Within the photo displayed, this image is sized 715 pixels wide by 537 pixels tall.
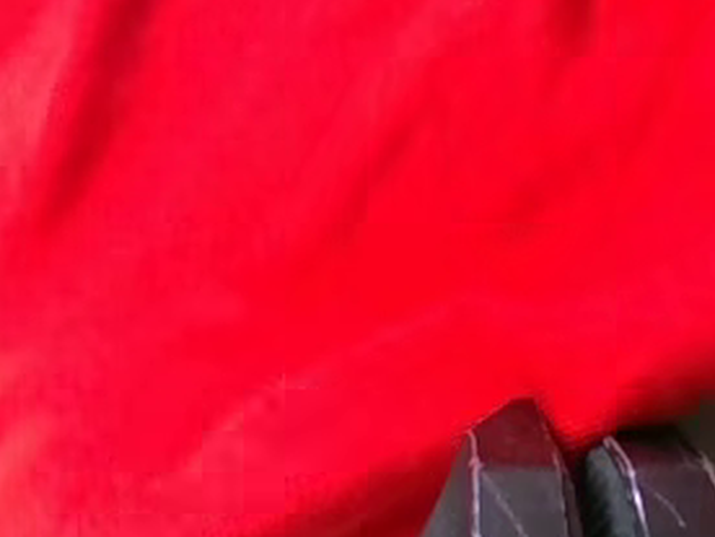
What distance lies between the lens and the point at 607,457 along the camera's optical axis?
75mm

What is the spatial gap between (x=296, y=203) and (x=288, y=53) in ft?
0.065

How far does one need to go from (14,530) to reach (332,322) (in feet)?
0.145

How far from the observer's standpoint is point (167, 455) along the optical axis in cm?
11.4

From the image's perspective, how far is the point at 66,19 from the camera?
0.148m

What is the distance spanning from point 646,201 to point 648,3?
0.019 m

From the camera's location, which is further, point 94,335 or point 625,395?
point 94,335

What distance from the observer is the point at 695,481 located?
71 mm

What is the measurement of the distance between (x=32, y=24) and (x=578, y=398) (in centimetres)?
11.8

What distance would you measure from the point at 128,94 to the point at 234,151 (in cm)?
2.2

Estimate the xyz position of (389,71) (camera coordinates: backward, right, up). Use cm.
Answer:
(-11.2, 0.4, 2.1)

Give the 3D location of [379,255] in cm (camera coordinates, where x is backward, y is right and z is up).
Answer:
(-10.9, 0.3, 0.1)

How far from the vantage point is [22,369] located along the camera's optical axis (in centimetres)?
13.4

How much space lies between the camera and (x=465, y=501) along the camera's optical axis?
0.071 meters

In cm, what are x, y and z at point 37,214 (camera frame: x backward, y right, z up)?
(-14.3, -4.3, 0.7)

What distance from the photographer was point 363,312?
0.109m

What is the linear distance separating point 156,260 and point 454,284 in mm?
43

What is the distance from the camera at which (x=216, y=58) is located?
13.3cm

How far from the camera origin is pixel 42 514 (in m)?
0.116

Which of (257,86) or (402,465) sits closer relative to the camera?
(402,465)
